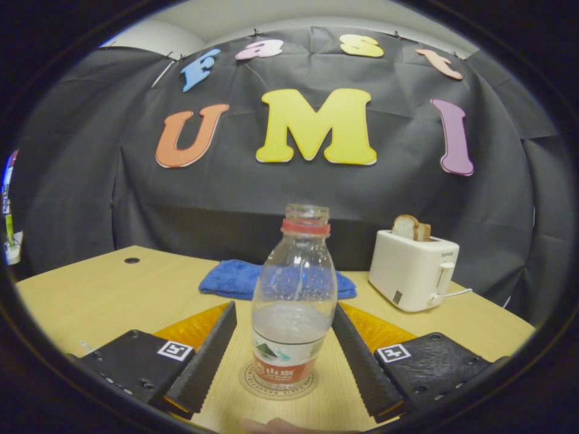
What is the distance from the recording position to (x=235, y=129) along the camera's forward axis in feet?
1.996

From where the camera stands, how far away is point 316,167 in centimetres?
54.9

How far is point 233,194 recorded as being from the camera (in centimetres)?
60.1

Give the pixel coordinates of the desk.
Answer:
(99,295)

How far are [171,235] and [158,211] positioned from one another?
13.5 cm

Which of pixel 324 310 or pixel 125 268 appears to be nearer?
pixel 324 310

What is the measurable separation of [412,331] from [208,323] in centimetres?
34.1

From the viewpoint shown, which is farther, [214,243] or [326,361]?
[214,243]

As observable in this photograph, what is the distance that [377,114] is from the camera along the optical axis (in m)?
0.482

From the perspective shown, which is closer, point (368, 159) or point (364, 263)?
point (368, 159)

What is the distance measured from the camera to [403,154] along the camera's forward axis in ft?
1.537

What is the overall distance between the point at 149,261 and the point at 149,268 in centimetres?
7.1

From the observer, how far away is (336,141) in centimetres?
52.5

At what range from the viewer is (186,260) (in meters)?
0.569

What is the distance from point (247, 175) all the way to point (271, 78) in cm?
47.8

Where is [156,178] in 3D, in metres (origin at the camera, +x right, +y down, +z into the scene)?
(-0.577, -0.196, 0.683)

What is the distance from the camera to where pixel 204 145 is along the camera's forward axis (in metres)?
0.638

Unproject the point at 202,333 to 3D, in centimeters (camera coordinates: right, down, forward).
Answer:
(-5.2, 7.9, 8.8)

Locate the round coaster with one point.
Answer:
[250, 380]
